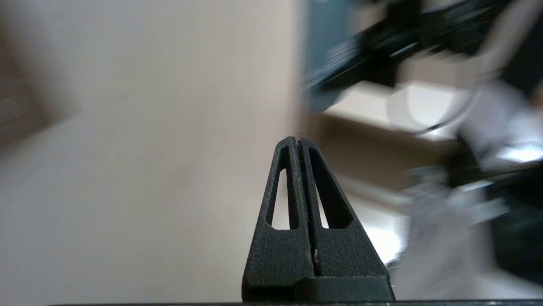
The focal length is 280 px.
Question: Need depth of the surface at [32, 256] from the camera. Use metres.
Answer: Estimated at 0.228 m.

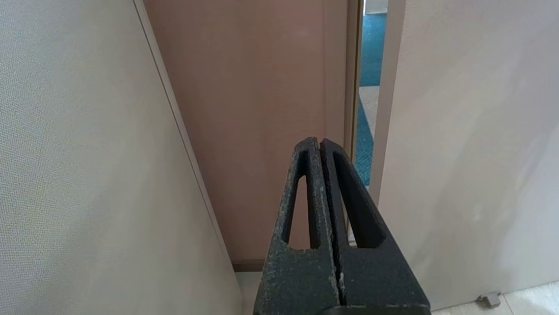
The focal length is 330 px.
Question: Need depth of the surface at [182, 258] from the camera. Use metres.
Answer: Estimated at 0.526 m.

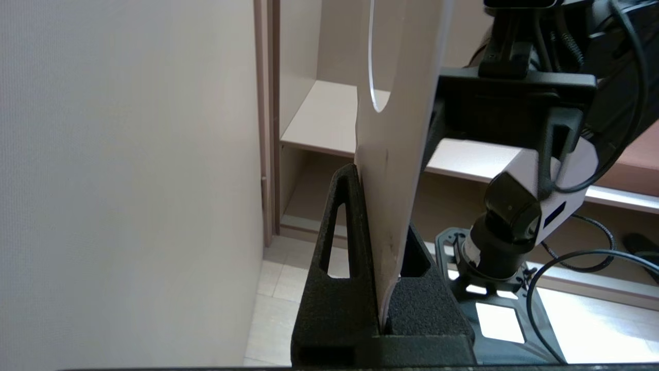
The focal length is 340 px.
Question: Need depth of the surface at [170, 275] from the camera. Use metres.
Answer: Estimated at 0.515 m.

